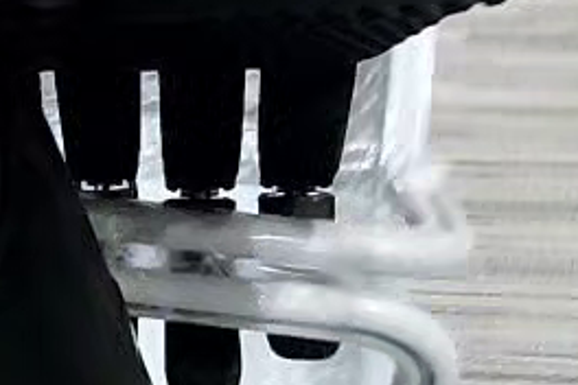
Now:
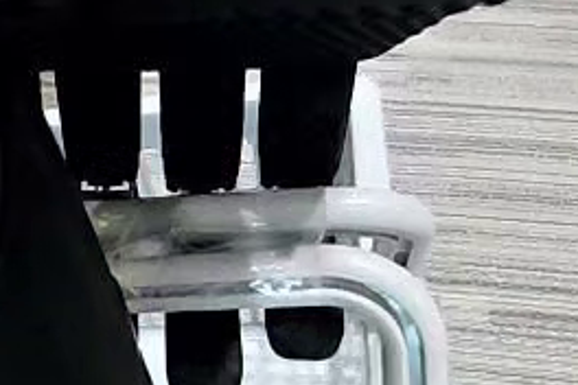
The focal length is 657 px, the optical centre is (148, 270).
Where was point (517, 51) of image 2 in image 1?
[534, 97]
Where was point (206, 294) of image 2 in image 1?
moved
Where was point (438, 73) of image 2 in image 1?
[451, 125]
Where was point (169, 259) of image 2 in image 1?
moved
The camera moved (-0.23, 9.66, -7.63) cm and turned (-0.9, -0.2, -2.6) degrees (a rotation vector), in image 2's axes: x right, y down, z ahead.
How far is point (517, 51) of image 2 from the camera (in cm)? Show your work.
Match in image 1: (534, 97)
Lens distortion: small
Corrected for the turn = (534, 97) rotated by (0.9, 0.2, 2.6) degrees = (546, 103)
Disparity in y = 103 - 51 = 52 px
Pixels from centre = 103 - 270 = -167 px
Depth = (focal length * move down - pixels from centre * move ahead) / disparity = (657 * 9.66 - (-167) * (-7.63)) / 52 = (6346.62 - 1274.21) / 52 = 5072.41 / 52 = 97.5 cm
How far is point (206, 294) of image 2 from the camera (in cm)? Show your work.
Match in image 1: it moved, so can't triangulate
Depth by eye ≈ 9.9 cm
